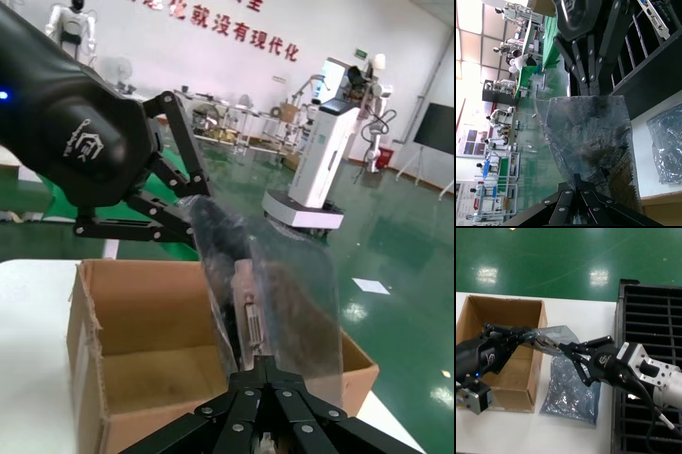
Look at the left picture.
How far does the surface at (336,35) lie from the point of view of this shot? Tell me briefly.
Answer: Close to 6.78 meters.
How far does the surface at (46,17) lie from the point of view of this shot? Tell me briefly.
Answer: Close to 5.04 meters.
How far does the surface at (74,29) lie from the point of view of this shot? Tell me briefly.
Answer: Close to 4.98 meters.
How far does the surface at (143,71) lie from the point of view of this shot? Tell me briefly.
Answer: Close to 5.92 meters.
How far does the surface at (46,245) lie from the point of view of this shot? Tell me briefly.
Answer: Close to 2.13 meters.
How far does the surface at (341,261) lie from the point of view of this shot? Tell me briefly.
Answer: Close to 3.06 meters.
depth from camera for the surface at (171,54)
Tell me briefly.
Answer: Roughly 5.97 meters from the viewpoint.
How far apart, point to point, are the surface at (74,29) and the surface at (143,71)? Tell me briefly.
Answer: About 1.18 meters apart.
